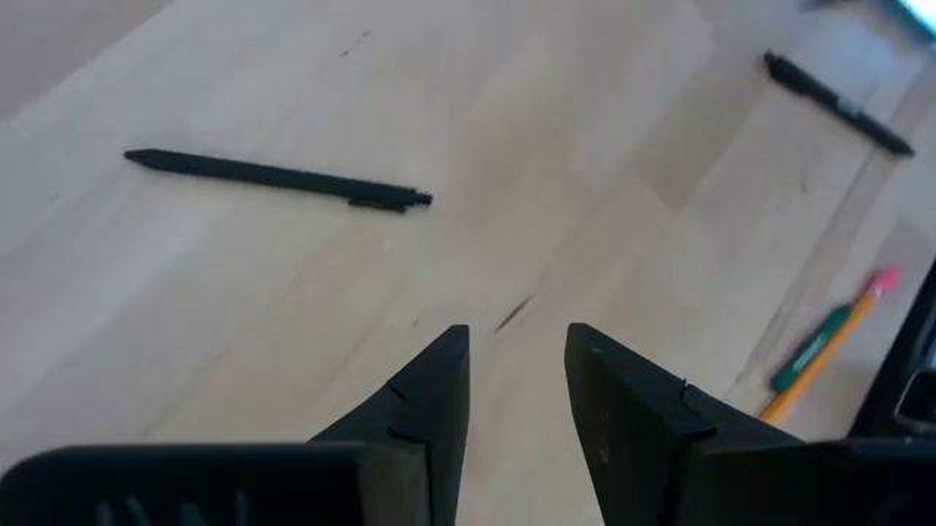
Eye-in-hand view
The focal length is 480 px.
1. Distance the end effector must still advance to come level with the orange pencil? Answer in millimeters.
216 mm
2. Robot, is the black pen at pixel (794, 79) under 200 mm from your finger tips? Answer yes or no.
no
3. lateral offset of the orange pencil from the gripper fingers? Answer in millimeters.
284 mm right
